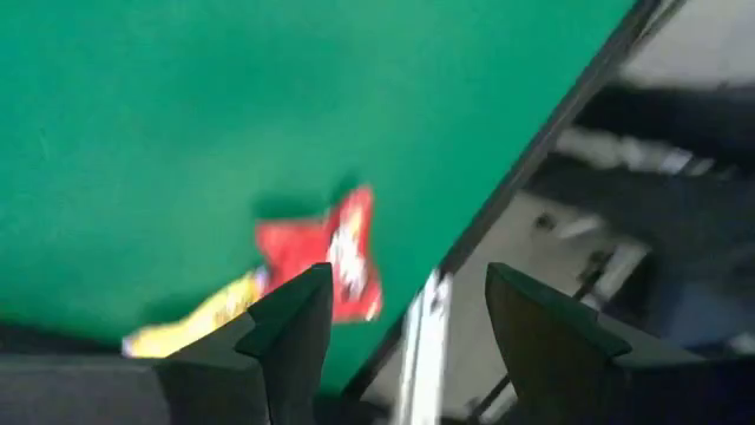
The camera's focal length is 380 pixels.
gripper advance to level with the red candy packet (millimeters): 94
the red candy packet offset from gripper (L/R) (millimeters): left by 54
